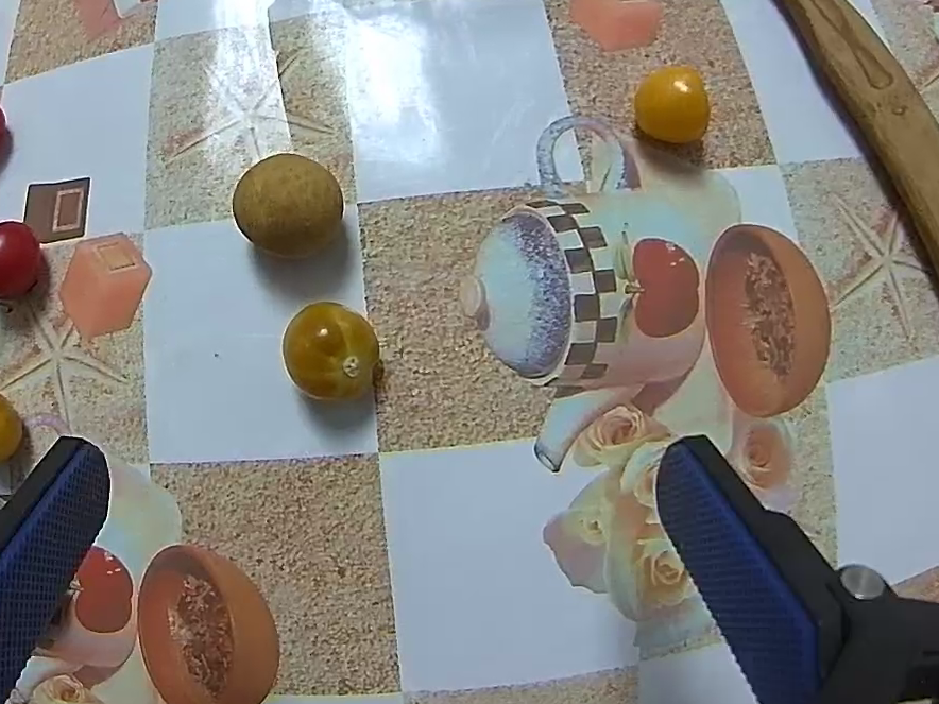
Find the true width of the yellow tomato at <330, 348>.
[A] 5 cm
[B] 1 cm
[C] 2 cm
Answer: [C]
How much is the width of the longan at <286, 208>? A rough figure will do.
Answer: 3 cm
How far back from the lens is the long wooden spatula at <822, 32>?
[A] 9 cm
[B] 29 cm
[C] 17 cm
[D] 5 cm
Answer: [C]
